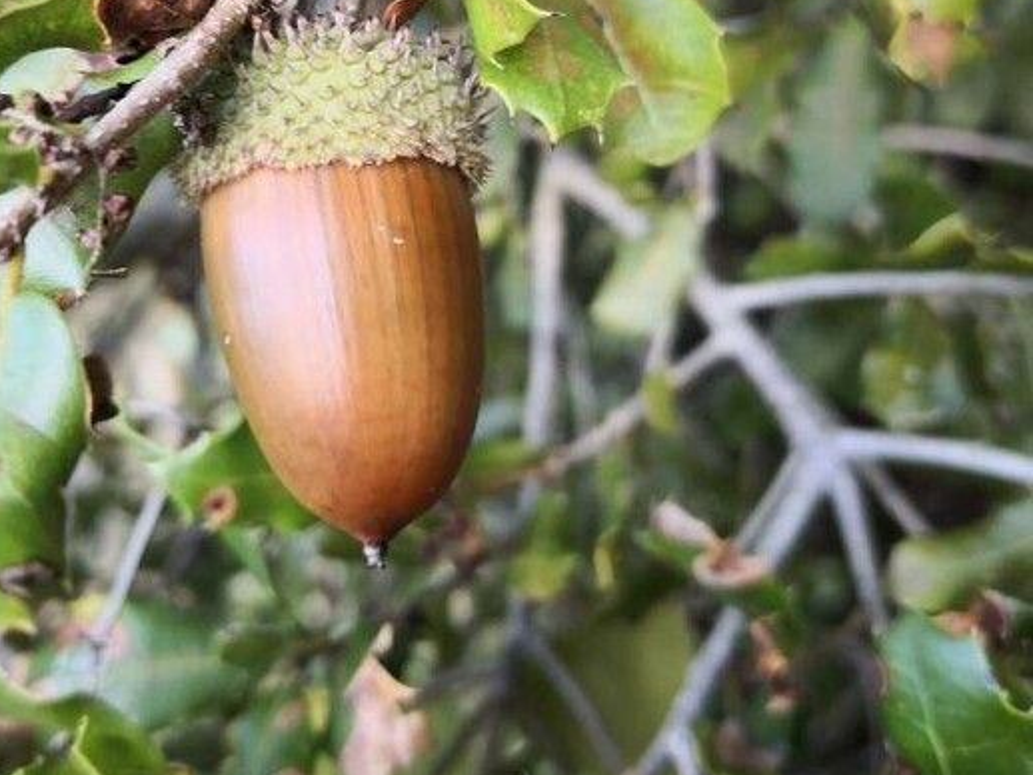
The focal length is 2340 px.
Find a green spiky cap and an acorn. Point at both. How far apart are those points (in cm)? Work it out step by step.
Green spiky cap: at (338, 104), depth ≈ 13.9 cm
Acorn: at (346, 264), depth ≈ 13.9 cm
Difference in the image plane ≈ 1.0 cm
Depth difference = 13.9 − 13.9 = 0.0 cm
Straight-line distance = √(difference in the image plane² + depth difference²) = √(1.0² + 0.0²) = 1.0 cm
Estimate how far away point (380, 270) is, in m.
0.14
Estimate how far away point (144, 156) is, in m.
0.14
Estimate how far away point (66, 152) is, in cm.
13.0
